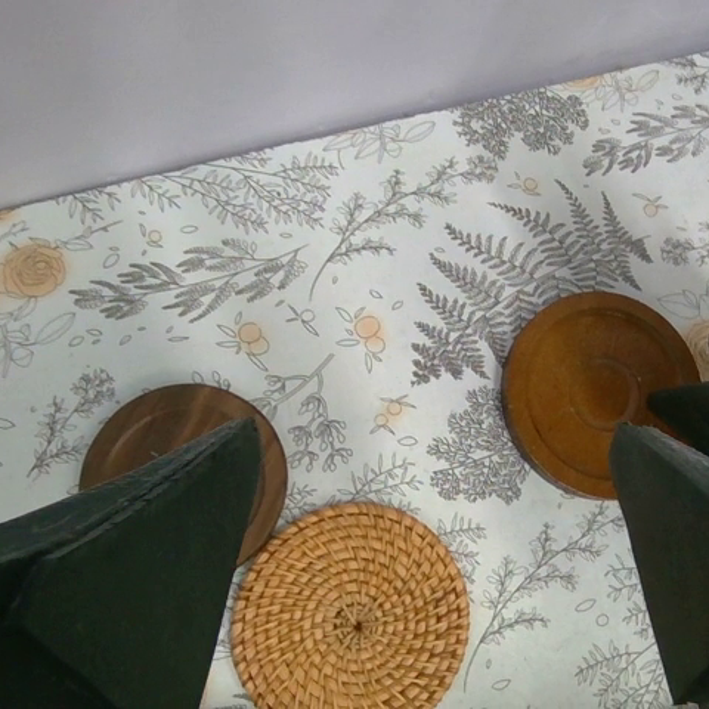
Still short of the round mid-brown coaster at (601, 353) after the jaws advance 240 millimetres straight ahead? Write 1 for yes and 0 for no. 0
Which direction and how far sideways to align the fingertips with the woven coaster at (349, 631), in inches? 1.7 left
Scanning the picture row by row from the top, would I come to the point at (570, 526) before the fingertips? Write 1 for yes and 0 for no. 0
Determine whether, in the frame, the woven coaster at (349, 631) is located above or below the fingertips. below
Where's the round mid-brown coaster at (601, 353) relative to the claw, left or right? right
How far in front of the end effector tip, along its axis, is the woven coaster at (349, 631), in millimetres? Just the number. 10
